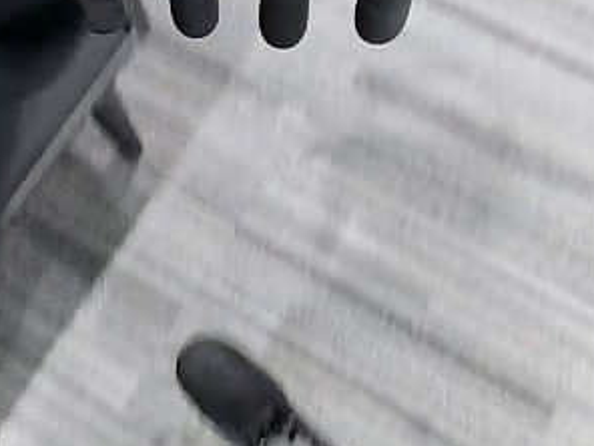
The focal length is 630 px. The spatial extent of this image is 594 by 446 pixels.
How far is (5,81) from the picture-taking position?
5.9 centimetres

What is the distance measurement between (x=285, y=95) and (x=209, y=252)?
0.605 feet

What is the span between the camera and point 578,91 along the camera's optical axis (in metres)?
0.67

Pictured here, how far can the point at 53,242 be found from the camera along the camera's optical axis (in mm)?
619

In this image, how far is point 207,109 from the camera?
0.66 meters

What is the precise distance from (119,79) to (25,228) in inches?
7.26

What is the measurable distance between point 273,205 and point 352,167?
0.293 ft

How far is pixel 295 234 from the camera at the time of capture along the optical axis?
632 millimetres

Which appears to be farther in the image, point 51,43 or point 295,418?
point 295,418

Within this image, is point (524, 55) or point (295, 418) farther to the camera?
point (524, 55)

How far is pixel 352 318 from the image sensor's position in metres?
0.62

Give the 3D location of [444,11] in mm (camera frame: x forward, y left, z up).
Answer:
(690, -158, 229)

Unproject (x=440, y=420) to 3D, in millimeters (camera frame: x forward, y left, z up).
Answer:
(602, -127, -177)

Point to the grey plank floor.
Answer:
(588, 167)

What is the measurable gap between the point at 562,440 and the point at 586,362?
7.3 cm

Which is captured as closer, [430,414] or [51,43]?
[51,43]

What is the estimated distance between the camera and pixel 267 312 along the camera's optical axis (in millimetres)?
615

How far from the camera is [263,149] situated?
65.0 centimetres
